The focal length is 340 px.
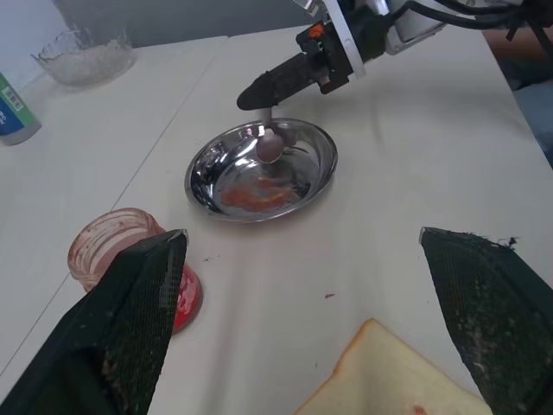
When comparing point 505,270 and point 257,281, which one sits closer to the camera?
point 505,270

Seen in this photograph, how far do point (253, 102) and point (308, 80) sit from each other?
5.8cm

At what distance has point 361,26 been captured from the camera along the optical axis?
284 millimetres

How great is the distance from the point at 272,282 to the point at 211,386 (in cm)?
8.0

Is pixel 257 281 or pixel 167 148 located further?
pixel 167 148

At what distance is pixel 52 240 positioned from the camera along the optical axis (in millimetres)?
331

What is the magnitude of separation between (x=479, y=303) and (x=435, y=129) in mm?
305

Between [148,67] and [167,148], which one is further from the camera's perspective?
[148,67]

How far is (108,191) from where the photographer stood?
36.7 cm

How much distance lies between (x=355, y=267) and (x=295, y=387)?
0.092 metres

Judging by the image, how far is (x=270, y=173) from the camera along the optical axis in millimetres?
332

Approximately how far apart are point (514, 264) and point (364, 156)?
270 millimetres

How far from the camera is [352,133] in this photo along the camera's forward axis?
1.162 ft

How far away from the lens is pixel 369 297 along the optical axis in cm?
23.1

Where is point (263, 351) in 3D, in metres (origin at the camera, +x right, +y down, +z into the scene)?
(-0.008, 0.091, 0.221)

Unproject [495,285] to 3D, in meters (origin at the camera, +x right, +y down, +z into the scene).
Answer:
(0.045, 0.015, 0.069)

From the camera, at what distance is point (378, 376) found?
19.5cm

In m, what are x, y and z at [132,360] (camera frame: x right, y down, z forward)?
(-0.028, 0.029, 0.065)

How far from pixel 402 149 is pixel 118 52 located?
0.540 m

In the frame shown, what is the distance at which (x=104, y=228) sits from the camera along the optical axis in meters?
0.206

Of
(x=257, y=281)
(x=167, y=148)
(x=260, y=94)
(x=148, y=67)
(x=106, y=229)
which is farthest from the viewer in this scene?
(x=148, y=67)

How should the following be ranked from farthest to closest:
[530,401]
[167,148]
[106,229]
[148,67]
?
[148,67]
[167,148]
[106,229]
[530,401]

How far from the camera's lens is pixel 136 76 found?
575mm
